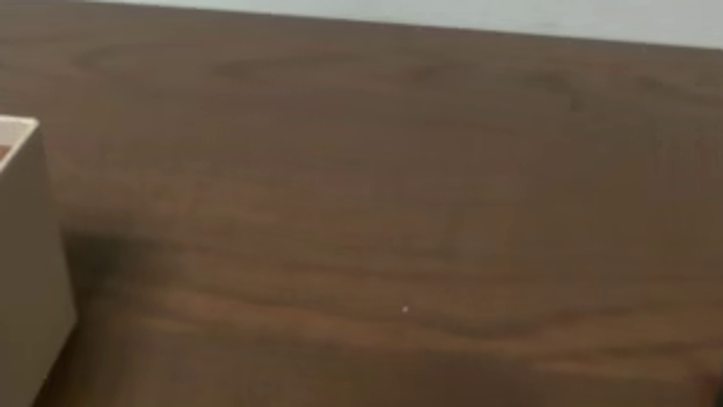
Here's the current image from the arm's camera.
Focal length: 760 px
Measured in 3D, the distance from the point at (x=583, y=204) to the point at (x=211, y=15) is 13.1 inches.
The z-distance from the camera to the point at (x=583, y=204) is 16.5 inches.
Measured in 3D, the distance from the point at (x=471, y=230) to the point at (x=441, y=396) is 4.3 inches.
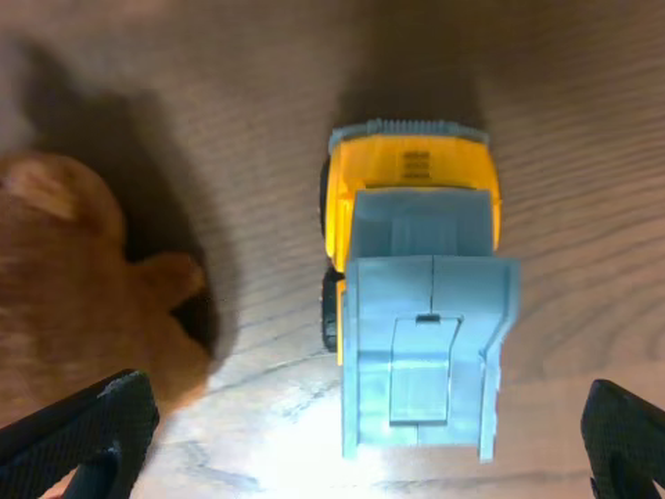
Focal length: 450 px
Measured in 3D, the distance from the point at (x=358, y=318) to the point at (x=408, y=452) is 4.7 inches.
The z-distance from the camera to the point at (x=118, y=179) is 7.5 inches.
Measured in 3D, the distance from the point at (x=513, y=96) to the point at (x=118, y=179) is 6.4 inches.
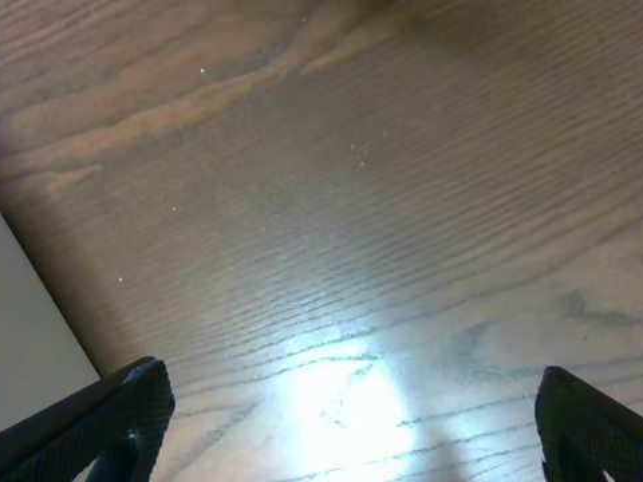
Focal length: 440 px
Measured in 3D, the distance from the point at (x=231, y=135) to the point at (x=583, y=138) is 8.1 inches.
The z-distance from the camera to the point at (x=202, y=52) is 10.2 inches.
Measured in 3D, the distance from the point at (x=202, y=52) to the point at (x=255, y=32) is 1.3 inches.
